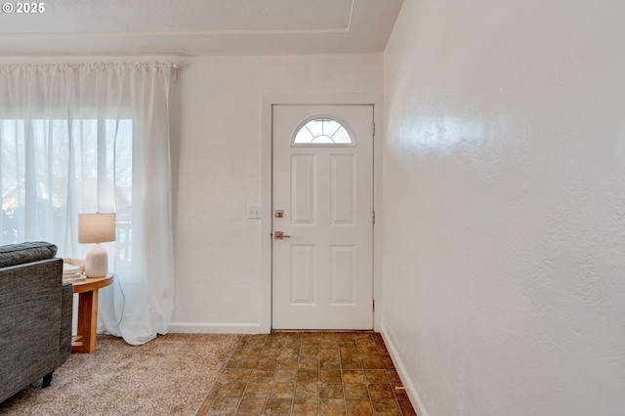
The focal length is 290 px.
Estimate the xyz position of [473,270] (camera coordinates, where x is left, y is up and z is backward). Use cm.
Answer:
(-57, -22, -104)

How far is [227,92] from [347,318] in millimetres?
2335

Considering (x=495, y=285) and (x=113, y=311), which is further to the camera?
(x=113, y=311)

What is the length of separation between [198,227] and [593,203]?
8.67ft

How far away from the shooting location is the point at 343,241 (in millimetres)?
2645

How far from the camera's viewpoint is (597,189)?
1.89 ft

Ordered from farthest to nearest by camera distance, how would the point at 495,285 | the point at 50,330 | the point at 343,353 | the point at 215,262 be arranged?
the point at 215,262 > the point at 343,353 > the point at 50,330 > the point at 495,285

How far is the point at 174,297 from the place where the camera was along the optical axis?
8.72 ft

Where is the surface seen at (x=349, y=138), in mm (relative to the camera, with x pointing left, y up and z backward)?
(-332, 633, -2646)

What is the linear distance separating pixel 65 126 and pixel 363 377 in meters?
3.22

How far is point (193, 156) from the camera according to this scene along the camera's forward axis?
105 inches

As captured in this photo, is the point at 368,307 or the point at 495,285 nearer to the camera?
the point at 495,285

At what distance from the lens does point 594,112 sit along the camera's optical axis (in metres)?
0.58

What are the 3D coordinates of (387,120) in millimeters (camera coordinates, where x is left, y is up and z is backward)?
(-639, 747, -2494)

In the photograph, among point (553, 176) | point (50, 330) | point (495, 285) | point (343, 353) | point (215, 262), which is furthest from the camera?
point (215, 262)

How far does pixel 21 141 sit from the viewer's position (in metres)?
2.61

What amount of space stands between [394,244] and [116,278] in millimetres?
2381

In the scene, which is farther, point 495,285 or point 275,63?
point 275,63

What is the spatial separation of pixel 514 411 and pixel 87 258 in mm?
2858

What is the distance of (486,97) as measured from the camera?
3.14ft

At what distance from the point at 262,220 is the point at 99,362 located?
5.23 ft

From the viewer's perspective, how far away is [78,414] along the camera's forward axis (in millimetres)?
1629

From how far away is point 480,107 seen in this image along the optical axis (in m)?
0.99
